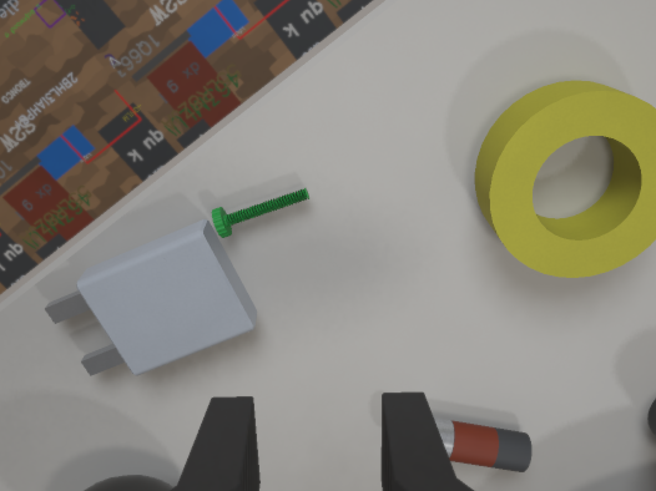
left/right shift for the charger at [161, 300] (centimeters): left: 5.0
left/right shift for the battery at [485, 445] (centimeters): right: 5.8
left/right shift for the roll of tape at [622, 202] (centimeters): right: 9.2
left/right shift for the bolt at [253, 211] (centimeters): left: 2.1
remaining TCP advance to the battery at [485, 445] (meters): 0.079
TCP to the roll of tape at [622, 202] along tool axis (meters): 0.080
